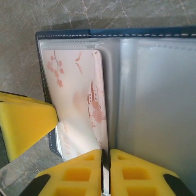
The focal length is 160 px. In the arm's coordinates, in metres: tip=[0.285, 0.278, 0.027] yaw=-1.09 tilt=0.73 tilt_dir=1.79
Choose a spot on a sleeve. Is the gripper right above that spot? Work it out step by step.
Sleeve: at (61, 44)
Where the gripper would land: (115, 150)
Gap right in the picture ≈ -0.032 m
Gap up in the picture ≈ 0.064 m
Picture right, in the arm's axes = (cos(yaw), sin(yaw)) = (cos(-1.09), sin(-1.09)) = (0.462, -0.887)
Picture up, in the arm's axes = (-sin(yaw), cos(yaw)) = (0.887, 0.462)
Move = gap right · picture right + gap up · picture up = -0.032 · (0.462, -0.887) + 0.064 · (0.887, 0.462) = (0.042, 0.058) m
Goal = tip + move = (0.285, 0.278) + (0.042, 0.058) = (0.327, 0.336) m
Distance to move = √(0.042² + 0.058²) = 0.072 m
Lined up (within 0.02 m)? 0.072 ≥ 0.02, so no
